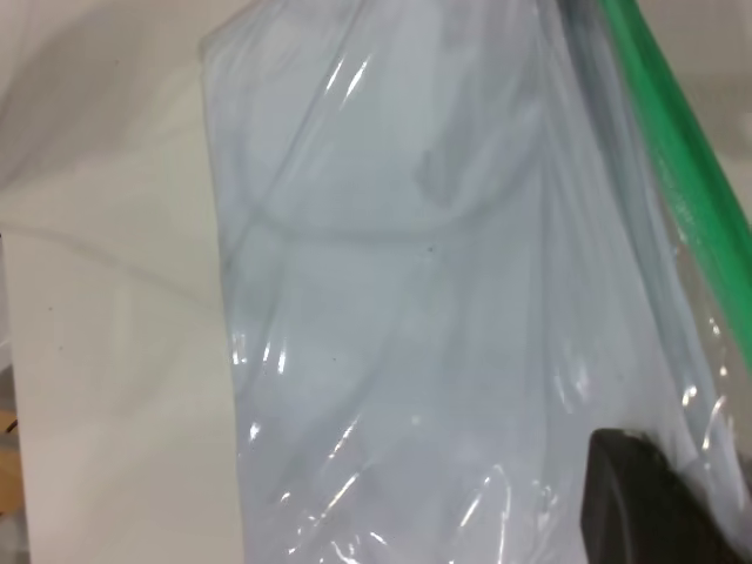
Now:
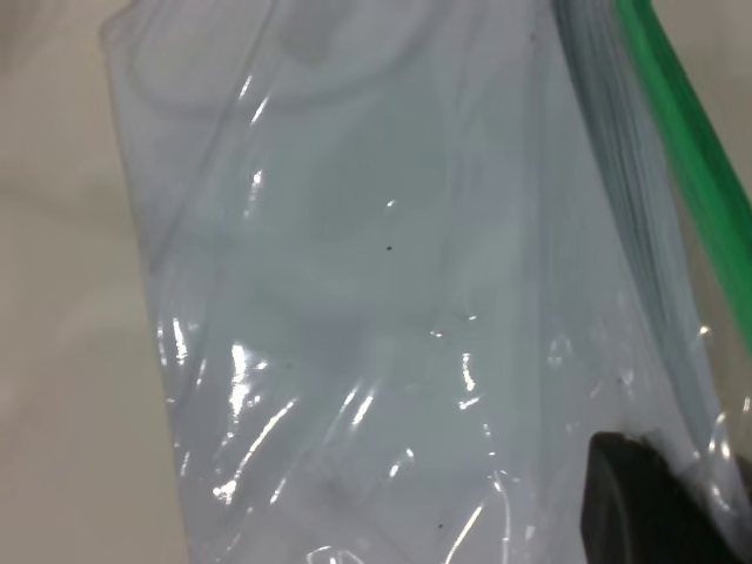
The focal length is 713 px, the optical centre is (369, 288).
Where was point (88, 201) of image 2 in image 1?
[195, 234]
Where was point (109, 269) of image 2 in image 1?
[215, 301]
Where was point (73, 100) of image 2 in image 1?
[182, 135]
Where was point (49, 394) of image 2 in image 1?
[155, 421]
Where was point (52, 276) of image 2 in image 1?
[159, 306]
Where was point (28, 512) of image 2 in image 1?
[132, 538]
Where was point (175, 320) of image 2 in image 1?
[279, 355]
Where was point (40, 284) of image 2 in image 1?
[147, 313]
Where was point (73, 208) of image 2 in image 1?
[180, 240]
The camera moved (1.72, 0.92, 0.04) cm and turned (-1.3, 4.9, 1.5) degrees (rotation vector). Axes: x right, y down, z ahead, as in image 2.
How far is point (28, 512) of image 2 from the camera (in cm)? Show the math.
Match in image 1: (132, 538)
Lens distortion: small
With the camera's turn undone = (132, 538) rotated by (1.3, -4.9, -1.5) degrees = (71, 535)
Shift in x = 71 − 28 = 43 px
Pixels from centre = 71 − 369 = -298 px
Depth = (focal length × move right − pixels from centre × move ahead) / shift = (713 × 1.72 − (-298) × 0.04) / 43 = (1226.36 − (-11.92)) / 43 = 1238.28 / 43 = 28.8 cm
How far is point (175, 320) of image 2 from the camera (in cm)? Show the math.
Match in image 1: (279, 355)
Lens distortion: small
With the camera's turn undone = (279, 355) rotated by (1.3, -4.9, -1.5) degrees = (218, 343)
Shift in x = 218 − 175 = 43 px
Pixels from centre = 218 − 369 = -151 px
Depth = (focal length × move right − pixels from centre × move ahead) / shift = (713 × 1.72 − (-151) × 0.04) / 43 = (1226.36 − (-6.04)) / 43 = 1232.4 / 43 = 28.7 cm
